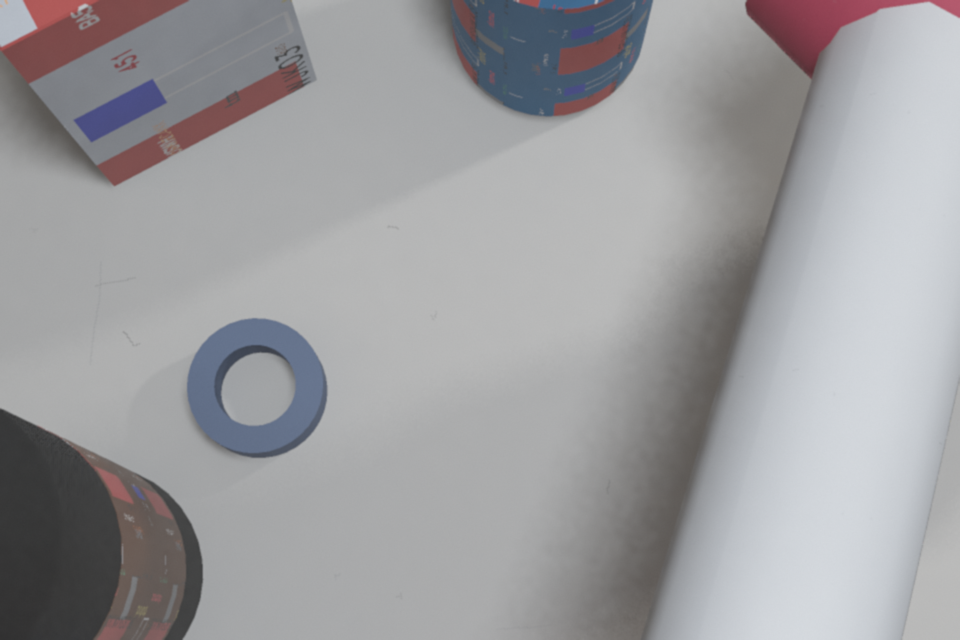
> What's the difference between how far the point at column 415, row 191 is and how far the point at column 32, row 427 is from the camera? Measure in mm. Leave out the unit.
220
> Estimate depth: the point at column 827, row 507. Measure in mm. Leave out the unit.
406
> What distance is the point at column 740, row 57 from the camera at? Measure in mm. Leave out the unit.
741
> From this vantage point, how far off is the point at column 947, row 42? Measure in mm. Leave out the unit.
481
> hey which is further back, the point at column 96, row 49 or the point at column 783, row 599
point at column 96, row 49
> The point at column 32, row 427 to the point at column 740, row 57, how far? Measure in mm. Leave out the unit.
358
